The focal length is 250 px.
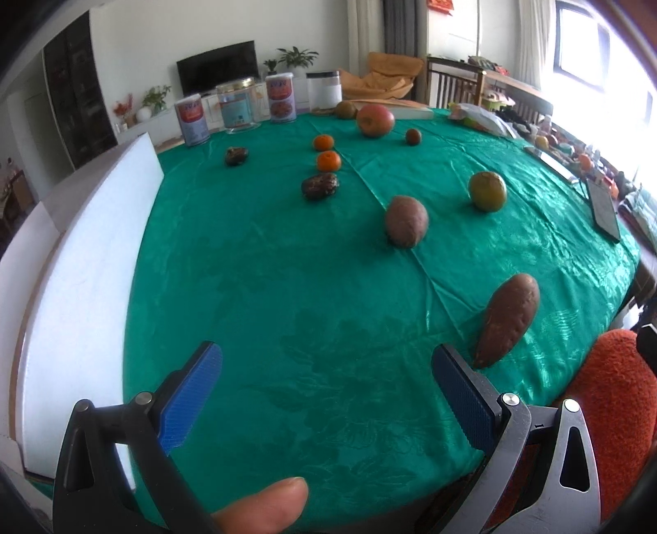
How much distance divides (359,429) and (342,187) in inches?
10.12

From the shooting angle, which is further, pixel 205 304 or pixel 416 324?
pixel 205 304

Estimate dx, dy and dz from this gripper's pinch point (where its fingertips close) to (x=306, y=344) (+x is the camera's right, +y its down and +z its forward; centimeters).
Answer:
(-1.3, 1.5, 3.8)

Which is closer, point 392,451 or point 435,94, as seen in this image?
point 392,451

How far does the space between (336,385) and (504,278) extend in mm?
178

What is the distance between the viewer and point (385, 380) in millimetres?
149

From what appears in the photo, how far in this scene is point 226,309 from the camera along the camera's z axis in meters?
0.19

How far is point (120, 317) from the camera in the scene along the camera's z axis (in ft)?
0.57

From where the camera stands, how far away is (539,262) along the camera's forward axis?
0.20 m

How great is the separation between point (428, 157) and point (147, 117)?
9.851ft

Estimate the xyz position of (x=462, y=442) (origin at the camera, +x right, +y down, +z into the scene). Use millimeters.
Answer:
(85, 106, 114)

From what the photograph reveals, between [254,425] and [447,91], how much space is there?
2.57m

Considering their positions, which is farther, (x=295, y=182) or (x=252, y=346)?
(x=295, y=182)

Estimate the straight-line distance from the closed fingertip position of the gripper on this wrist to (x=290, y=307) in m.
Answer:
0.07

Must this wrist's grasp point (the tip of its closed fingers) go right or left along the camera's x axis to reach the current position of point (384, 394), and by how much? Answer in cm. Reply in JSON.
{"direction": "right", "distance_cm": 3.7}

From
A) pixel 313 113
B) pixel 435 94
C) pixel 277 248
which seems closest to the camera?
pixel 277 248

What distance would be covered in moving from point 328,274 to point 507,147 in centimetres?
56.4

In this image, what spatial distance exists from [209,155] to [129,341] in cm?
38.1

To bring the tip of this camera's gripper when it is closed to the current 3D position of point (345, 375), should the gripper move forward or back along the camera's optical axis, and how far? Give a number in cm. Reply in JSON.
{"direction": "forward", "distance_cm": 2.2}

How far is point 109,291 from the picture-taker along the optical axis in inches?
6.51

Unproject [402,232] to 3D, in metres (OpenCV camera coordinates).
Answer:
(0.062, -0.031, 0.196)

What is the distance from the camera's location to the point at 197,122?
439 mm

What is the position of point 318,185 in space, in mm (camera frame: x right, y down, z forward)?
(-8, -93, 265)

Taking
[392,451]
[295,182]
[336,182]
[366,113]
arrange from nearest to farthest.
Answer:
[392,451] < [336,182] < [295,182] < [366,113]

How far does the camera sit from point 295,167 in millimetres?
341

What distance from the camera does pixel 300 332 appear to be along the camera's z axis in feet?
0.57

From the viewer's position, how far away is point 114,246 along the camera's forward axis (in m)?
0.19
